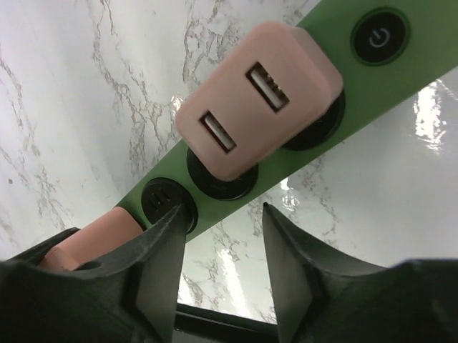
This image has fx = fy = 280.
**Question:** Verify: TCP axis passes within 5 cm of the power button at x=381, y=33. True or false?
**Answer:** false

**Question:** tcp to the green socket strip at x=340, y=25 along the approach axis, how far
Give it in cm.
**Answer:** 1.3 cm

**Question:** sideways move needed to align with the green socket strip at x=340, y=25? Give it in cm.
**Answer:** 3.9 cm to the right

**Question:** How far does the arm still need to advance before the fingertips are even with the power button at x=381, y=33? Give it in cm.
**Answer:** 0.8 cm

